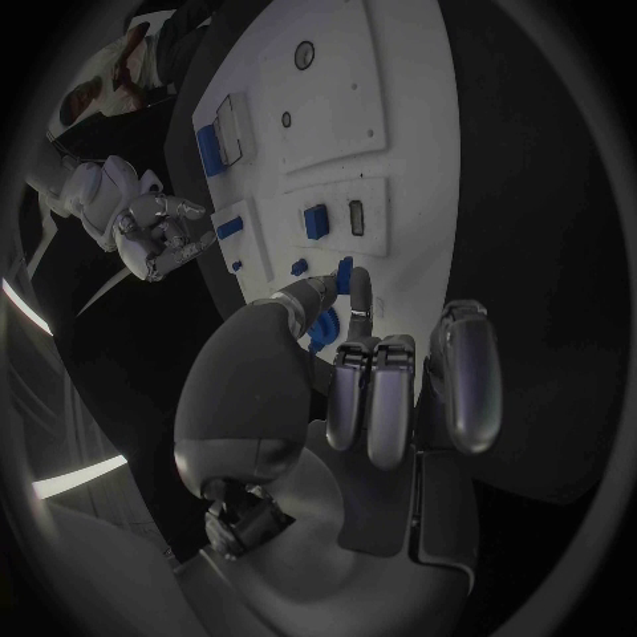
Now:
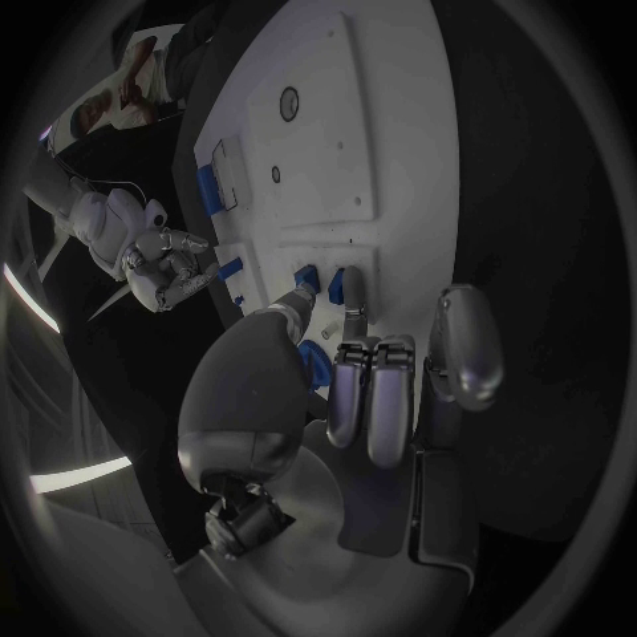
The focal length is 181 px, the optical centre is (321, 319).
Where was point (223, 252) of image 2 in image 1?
[221, 216]
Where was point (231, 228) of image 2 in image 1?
[231, 188]
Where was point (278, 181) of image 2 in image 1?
[288, 125]
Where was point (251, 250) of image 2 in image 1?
[253, 207]
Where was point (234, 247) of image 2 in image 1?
[234, 206]
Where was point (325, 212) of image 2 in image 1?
[337, 148]
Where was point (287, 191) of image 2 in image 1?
[297, 135]
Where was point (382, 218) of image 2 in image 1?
[393, 150]
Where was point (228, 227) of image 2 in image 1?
[228, 188]
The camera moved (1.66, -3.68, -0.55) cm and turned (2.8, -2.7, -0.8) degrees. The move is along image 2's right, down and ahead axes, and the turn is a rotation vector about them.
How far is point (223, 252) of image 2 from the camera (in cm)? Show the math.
Match in image 1: (221, 216)
Lens distortion: too large to triangulate
Depth ≈ 28.9 cm
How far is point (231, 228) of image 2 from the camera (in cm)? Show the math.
Match in image 1: (231, 188)
Lens distortion: too large to triangulate
Depth ≈ 25.6 cm
